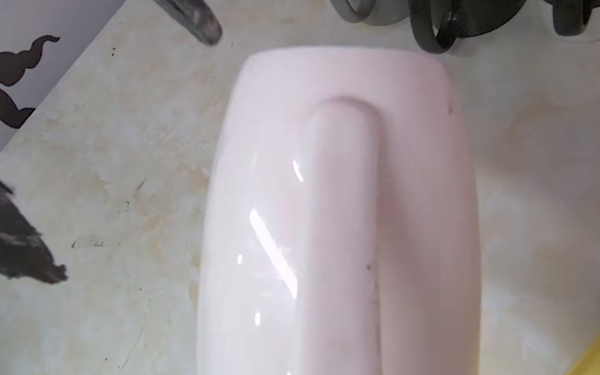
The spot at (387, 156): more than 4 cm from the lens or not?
yes
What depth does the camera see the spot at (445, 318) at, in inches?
I'd estimate 3.9 in.
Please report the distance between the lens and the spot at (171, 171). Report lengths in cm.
Around 47.1 cm.
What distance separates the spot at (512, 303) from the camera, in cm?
Its depth is about 26.3 cm.
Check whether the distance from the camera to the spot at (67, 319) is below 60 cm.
yes
